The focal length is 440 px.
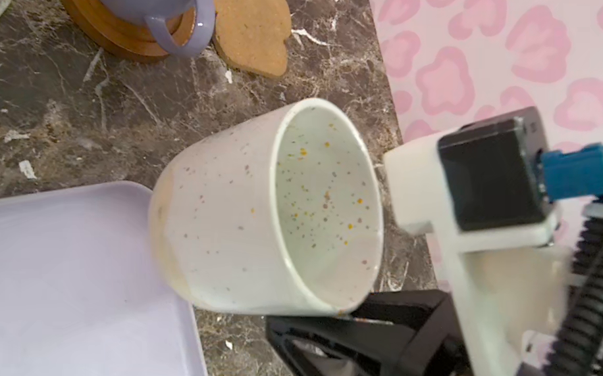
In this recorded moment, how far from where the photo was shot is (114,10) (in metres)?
0.295

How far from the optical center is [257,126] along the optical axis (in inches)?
7.45

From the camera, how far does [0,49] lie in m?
0.247

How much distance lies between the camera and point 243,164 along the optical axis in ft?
0.588

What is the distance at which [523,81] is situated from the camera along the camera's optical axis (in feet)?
1.944

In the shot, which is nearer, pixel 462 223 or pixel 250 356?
pixel 462 223

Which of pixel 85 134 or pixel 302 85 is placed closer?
pixel 85 134

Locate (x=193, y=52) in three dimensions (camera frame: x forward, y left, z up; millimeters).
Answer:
(278, 71, 81)

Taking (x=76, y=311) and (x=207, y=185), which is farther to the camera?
(x=76, y=311)

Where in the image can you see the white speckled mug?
(243,218)

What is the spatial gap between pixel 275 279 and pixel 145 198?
0.488 feet

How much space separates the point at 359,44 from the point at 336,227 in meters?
0.385

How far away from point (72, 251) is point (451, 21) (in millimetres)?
569

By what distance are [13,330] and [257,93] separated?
10.51 inches

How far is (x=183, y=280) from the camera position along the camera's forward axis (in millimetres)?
205

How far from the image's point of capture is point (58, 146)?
0.261 metres

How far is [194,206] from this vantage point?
191 millimetres

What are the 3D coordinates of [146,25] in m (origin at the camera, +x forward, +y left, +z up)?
(0.307, 0.112, 0.109)
